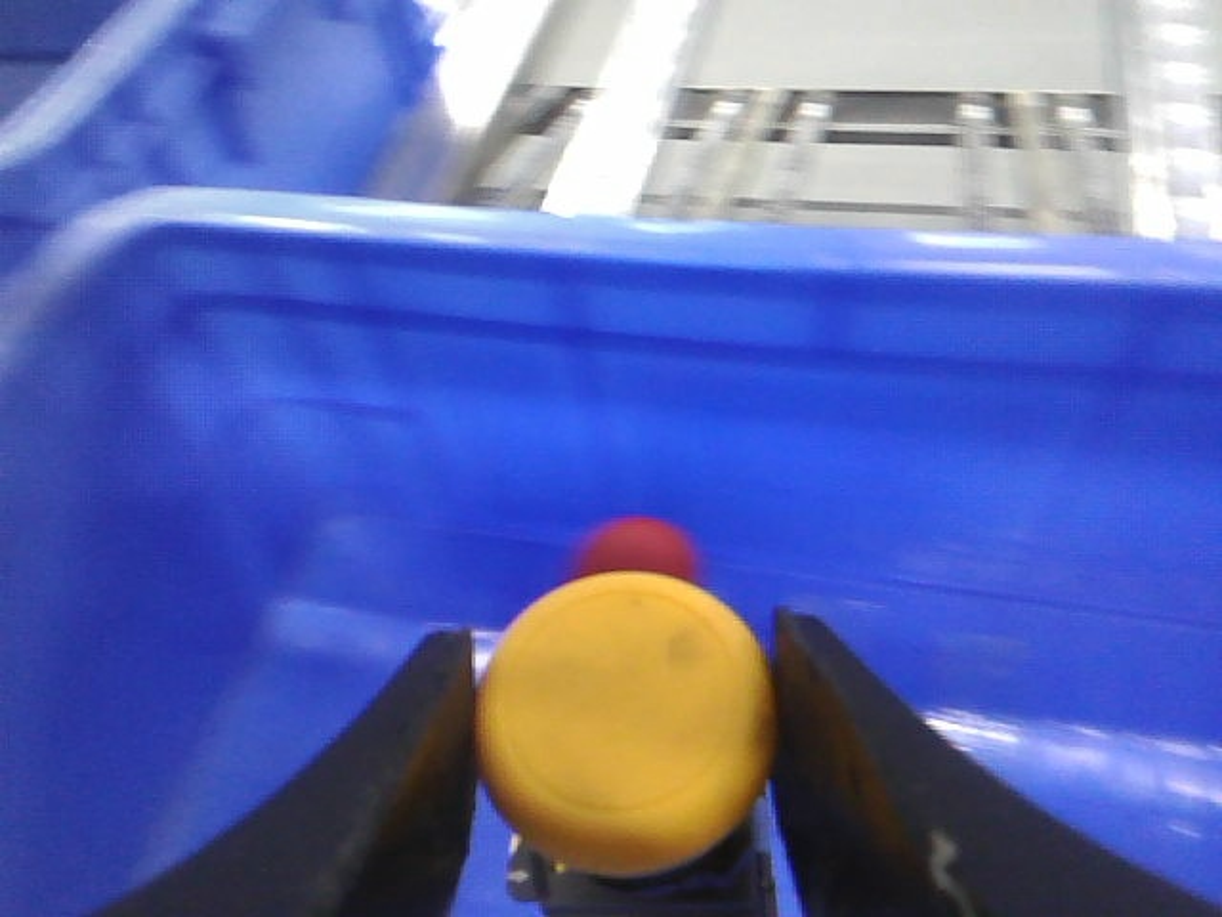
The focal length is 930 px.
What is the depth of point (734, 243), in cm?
22.2
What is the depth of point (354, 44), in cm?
47.3
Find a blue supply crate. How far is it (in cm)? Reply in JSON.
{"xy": [312, 430], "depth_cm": 33.1}
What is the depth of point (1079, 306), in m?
0.206
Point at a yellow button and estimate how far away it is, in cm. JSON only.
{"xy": [625, 721], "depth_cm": 10.0}
